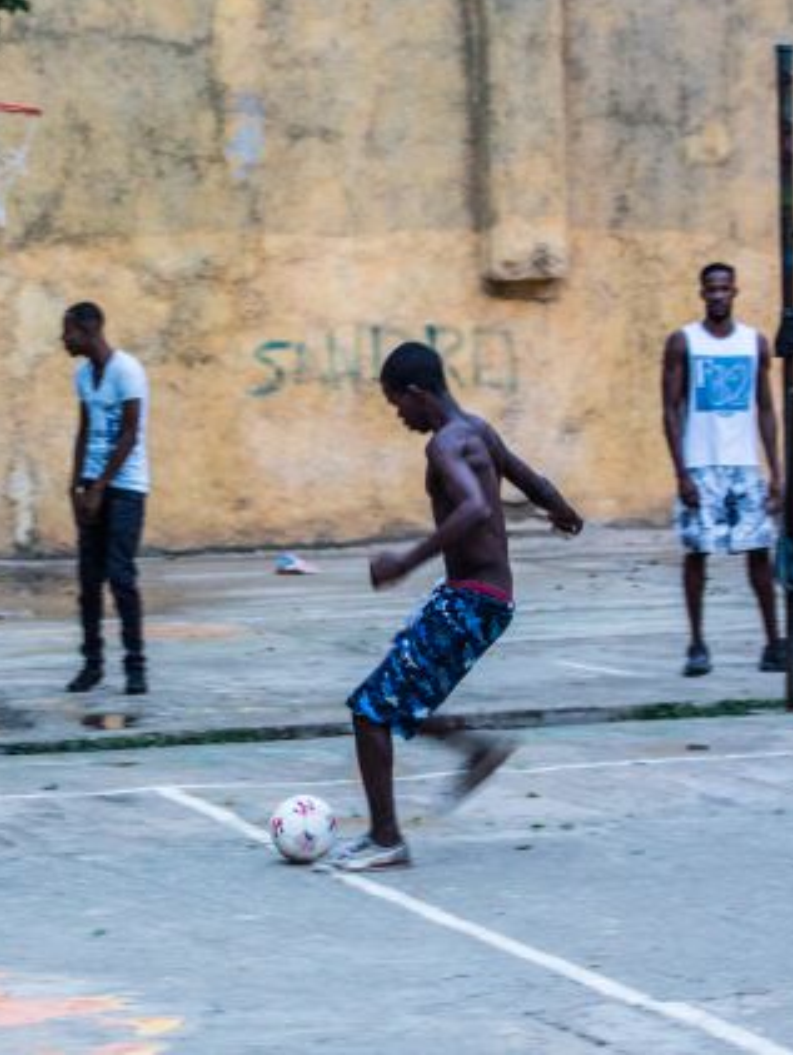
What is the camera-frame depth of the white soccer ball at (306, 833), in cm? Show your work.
Opposite edges: (302, 794), (302, 864)
Physical size across the view ~ 21.7 cm
Size in the image = 864 - 794 = 70 px
Focal length ~ 2470 px
Distance = focal length * physical size / size in the image = 2470 * 21.7 / 70 = 765.7 cm
